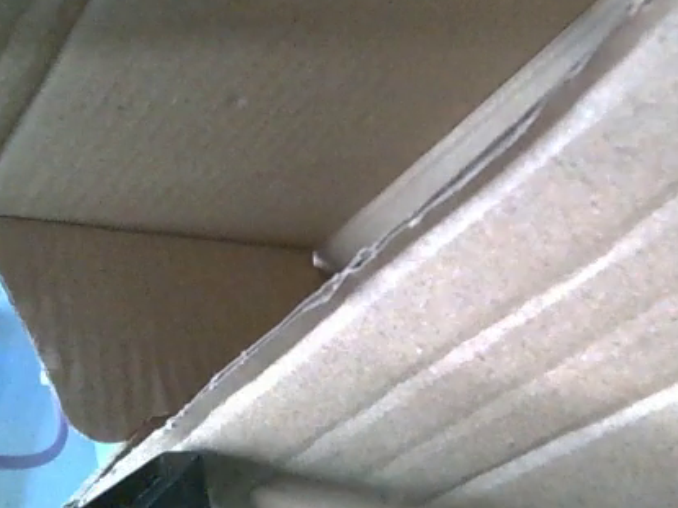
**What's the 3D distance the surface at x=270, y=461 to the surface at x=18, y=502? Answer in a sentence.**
I'd say 47.7 cm.

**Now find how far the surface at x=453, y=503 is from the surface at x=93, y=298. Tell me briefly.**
Straight line: 10.7 cm.

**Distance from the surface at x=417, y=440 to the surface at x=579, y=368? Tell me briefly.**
Best guess: 2.3 cm.

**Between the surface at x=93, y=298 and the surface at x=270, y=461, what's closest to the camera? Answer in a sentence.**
That would be the surface at x=270, y=461.

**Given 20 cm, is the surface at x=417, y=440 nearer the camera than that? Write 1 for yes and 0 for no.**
1

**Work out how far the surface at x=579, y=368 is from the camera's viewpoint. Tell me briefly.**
6.4 cm, roughly.

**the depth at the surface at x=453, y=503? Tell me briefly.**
Around 7.9 cm.

